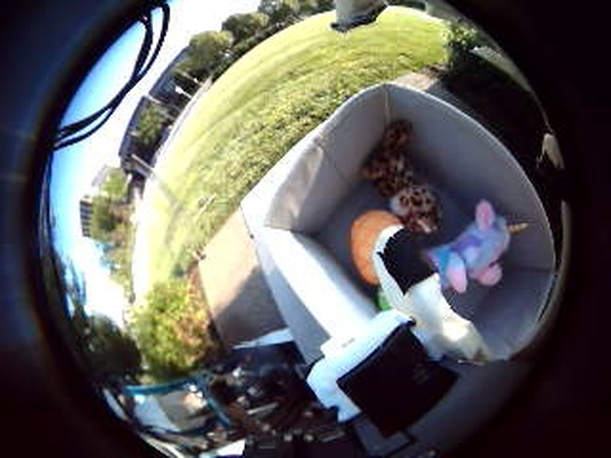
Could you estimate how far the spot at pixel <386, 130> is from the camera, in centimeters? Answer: I'd estimate 16.7 centimeters.
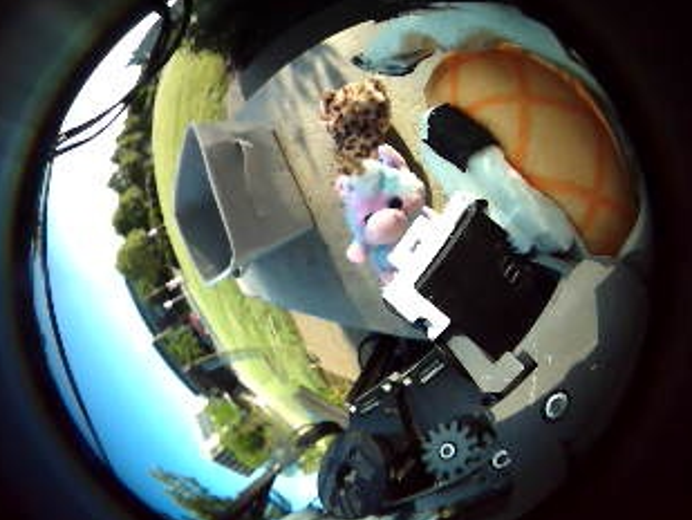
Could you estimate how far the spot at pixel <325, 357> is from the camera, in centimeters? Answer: I'd estimate 174.1 centimeters.
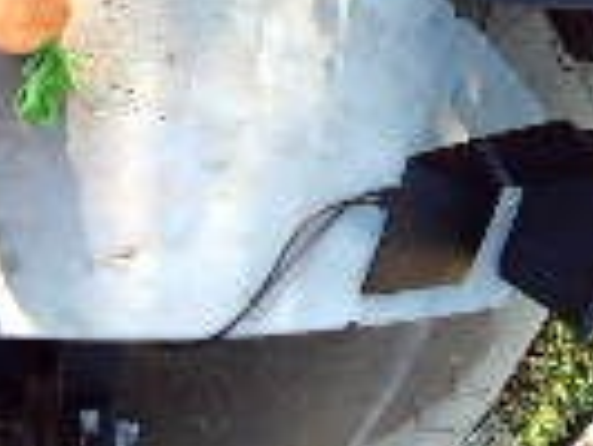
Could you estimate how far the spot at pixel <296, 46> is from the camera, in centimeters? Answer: I'd estimate 35.4 centimeters.
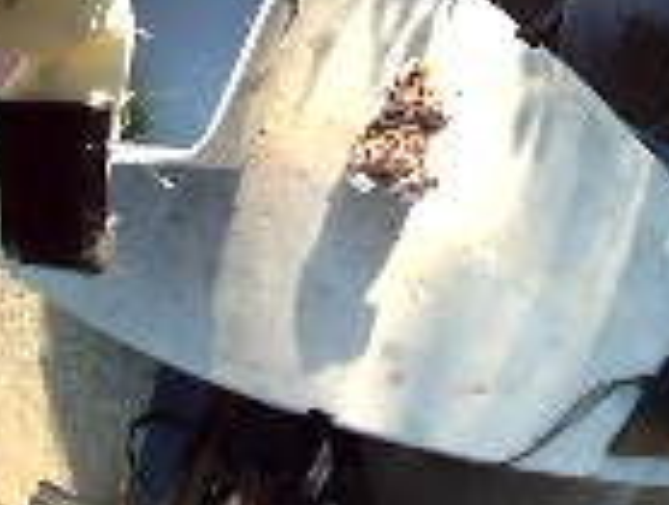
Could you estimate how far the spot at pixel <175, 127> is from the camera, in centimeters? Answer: I'd estimate 38.9 centimeters.
